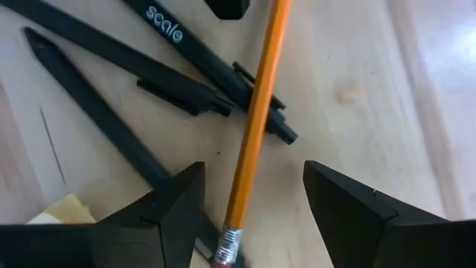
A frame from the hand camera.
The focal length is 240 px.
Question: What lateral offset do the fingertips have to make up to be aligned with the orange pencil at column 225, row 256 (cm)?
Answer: left: 1.5 cm

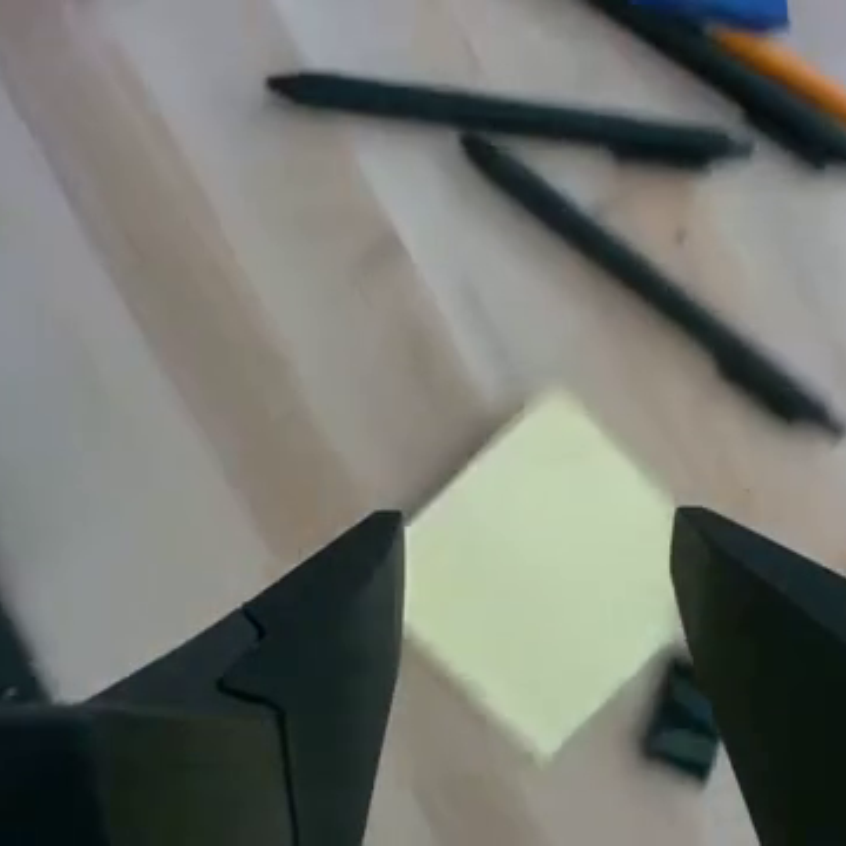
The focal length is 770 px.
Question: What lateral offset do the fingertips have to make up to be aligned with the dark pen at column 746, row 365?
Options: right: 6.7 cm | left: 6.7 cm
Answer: right: 6.7 cm

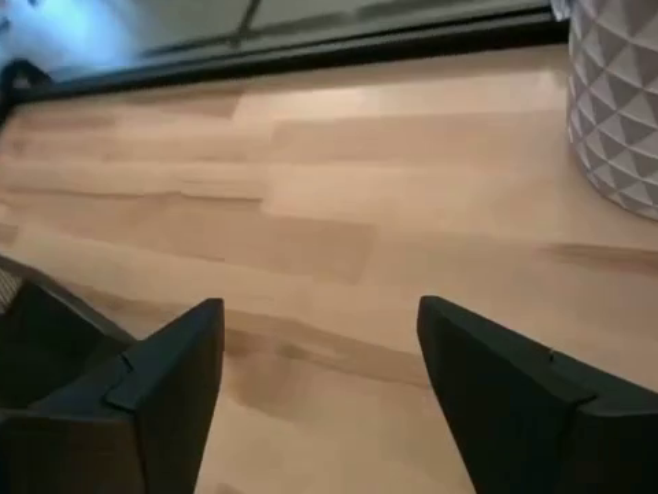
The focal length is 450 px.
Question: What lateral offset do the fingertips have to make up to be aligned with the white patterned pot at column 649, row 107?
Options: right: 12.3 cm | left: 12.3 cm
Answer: right: 12.3 cm

